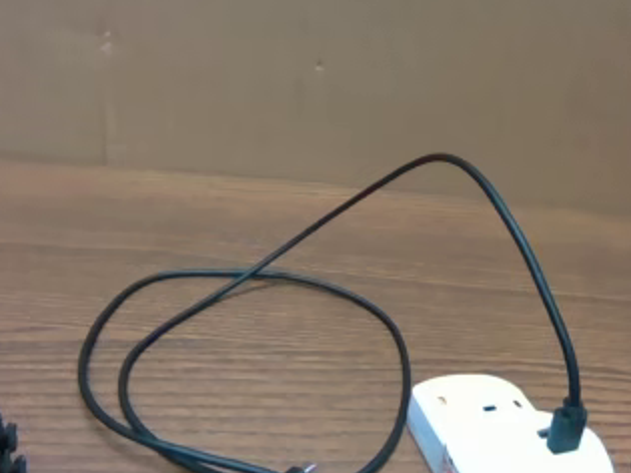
(1) I need to know which of the spot at pixel (457, 69) and the socket at (513, 459) is farther from the camera. Return JSON.
Solution: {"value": "spot at pixel (457, 69)"}
(2) Which one is closer up, the spot at pixel (399, 65) or the spot at pixel (207, 275)? Return JSON.
Solution: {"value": "spot at pixel (207, 275)"}
(3) I want to know how far the spot at pixel (317, 469) is from the camera. Measure in cm. Return JSON.
Solution: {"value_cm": 32.6}
(4) Distance of the socket at (513, 459) relative to the spot at pixel (261, 465) (cm)? Return JSON.
Solution: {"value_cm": 12.3}
(5) Am I right that the spot at pixel (37, 261) is closer to the camera than the spot at pixel (261, 465), or not? Return JSON.
Solution: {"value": false}
(6) From where this photo was taken, how far away is the spot at pixel (1, 243) (cm)? Return JSON.
Solution: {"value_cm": 48.4}
